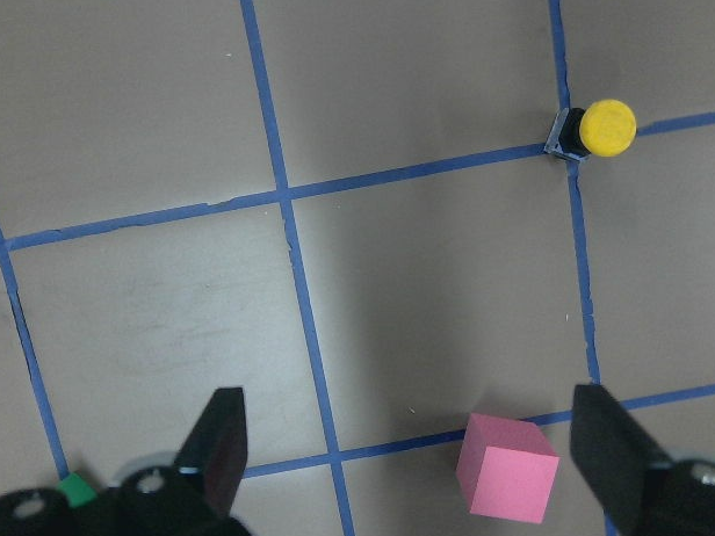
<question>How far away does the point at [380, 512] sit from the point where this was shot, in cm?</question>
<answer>49.5 centimeters</answer>
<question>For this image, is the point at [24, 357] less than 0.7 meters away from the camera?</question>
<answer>yes</answer>
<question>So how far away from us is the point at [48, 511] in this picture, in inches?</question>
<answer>3.6 inches</answer>
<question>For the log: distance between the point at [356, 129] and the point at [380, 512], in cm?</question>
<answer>34.0 centimeters</answer>
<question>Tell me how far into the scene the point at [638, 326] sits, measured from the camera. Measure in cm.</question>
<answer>46.7 centimeters</answer>
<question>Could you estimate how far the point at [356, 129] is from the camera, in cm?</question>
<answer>43.8 centimeters</answer>
